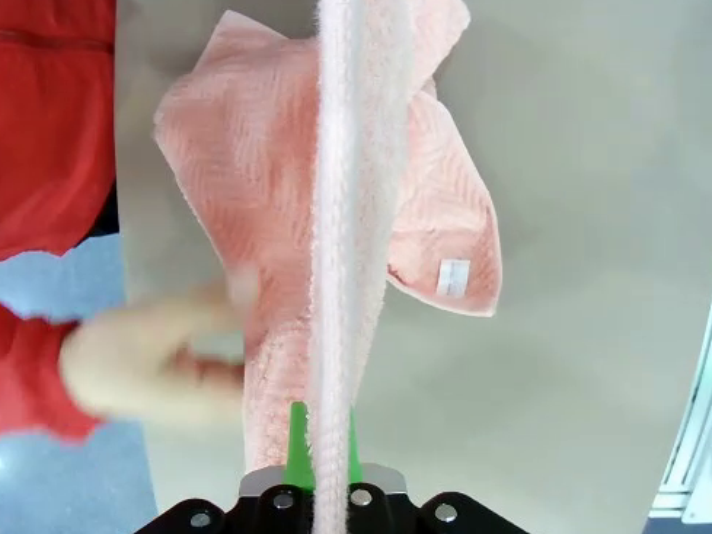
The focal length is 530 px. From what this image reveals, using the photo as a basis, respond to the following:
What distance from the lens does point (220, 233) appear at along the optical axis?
0.38m

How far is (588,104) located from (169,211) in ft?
1.33

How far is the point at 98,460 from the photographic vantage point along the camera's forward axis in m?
1.78

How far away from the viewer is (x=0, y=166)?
37.2cm

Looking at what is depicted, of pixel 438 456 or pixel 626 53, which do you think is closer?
pixel 626 53

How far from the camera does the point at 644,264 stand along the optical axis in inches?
16.90

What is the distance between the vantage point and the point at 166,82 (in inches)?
18.62

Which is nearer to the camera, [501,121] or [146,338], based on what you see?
[146,338]

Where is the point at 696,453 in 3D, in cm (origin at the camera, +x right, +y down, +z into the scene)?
(48.0, 25.1, 59.7)

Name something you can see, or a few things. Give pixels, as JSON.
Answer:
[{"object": "towel", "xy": [342, 226]}]

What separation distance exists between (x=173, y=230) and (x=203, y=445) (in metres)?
0.25

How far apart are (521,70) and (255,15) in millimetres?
243

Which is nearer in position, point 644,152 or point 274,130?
point 274,130

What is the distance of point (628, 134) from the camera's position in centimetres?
40.7

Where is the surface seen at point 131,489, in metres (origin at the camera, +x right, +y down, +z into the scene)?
(-0.861, 0.857, 1.785)

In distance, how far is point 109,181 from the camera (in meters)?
0.53

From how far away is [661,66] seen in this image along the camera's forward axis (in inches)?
15.20

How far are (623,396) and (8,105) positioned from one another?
616mm
